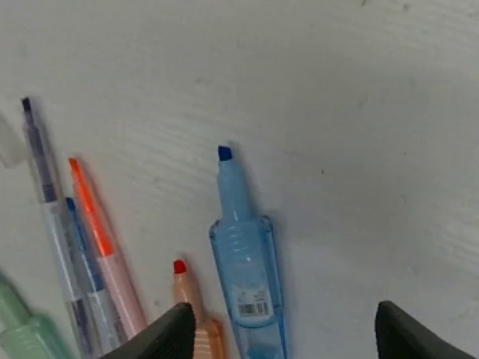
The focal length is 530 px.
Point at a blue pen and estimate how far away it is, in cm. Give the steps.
Pixel: (242, 233)
Endpoints: (218, 273), (277, 264)
Size in pixels = √((277 - 218)² + (273 - 264)²) = 60 px
Physical size ≈ 2.6 cm
Distance from the camera = focal length × physical size / size in pixels = 530 × 2.6 / 60 = 23.0 cm
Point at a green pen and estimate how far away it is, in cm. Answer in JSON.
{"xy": [31, 343], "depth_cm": 25.7}
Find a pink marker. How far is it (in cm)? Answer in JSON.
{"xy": [111, 263], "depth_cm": 24.0}
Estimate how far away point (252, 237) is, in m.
0.22
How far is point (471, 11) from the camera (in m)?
0.19
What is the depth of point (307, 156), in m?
0.21
